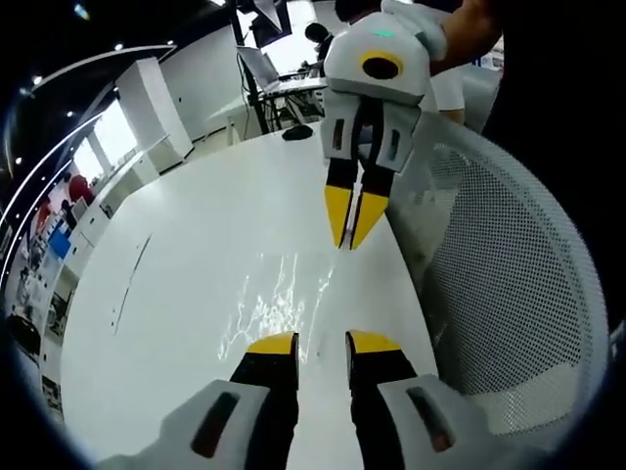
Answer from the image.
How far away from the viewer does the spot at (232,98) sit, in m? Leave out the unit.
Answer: 3.485
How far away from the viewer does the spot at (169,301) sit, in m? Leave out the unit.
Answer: 0.286
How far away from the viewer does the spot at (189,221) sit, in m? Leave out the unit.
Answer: 0.430
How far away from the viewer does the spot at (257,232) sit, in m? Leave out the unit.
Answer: 0.352
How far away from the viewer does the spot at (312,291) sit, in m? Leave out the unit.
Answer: 0.260
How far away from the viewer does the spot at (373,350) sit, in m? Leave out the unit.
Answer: 0.083
